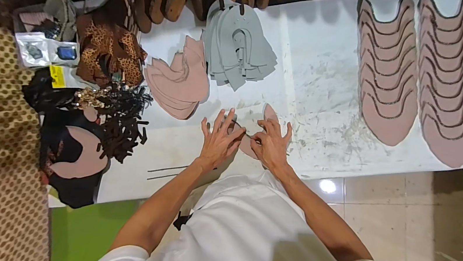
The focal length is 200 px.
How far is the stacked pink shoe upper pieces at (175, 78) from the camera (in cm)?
65.2
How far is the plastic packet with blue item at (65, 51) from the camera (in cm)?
63.8
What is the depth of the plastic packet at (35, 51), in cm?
62.7
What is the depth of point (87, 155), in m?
0.636
